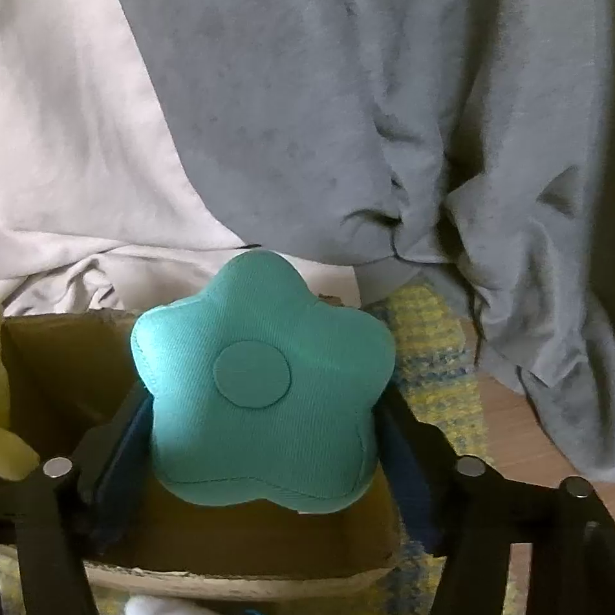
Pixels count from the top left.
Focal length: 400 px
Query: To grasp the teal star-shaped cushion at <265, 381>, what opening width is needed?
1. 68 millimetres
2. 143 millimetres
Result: 1.
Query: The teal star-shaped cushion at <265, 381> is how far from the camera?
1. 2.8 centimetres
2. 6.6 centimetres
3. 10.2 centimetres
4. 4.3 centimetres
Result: 3.
